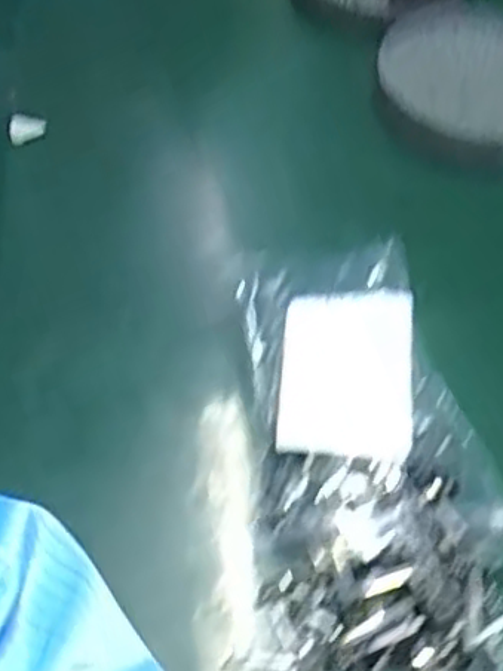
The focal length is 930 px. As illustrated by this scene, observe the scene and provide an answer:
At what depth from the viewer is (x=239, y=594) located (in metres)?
0.336

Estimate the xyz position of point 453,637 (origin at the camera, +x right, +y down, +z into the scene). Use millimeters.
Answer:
(70, 106, 325)

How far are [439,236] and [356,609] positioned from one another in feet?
0.690

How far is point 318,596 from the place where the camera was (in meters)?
0.335

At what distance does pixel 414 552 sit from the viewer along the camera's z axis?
0.338 m

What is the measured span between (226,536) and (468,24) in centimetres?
36.1

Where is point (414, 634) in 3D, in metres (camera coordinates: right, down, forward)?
(0.057, 0.104, 0.323)

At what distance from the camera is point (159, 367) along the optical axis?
0.406 m

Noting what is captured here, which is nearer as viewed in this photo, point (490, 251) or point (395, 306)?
point (395, 306)

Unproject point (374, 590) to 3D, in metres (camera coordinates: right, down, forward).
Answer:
(0.044, 0.091, 0.333)

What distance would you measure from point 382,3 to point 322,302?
0.262 m

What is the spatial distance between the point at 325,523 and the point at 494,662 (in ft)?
0.246

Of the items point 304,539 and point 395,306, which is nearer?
point 304,539

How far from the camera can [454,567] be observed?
13.31 inches

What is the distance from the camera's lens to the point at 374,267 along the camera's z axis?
1.319 feet

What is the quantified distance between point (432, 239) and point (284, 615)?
0.706 feet

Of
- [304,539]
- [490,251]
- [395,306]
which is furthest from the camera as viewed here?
[490,251]

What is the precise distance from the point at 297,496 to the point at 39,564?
10.5cm

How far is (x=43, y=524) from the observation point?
30.0cm

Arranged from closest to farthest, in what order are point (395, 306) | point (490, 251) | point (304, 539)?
point (304, 539) < point (395, 306) < point (490, 251)

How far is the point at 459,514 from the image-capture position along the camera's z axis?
349mm

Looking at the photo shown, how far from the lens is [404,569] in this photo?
0.335 m
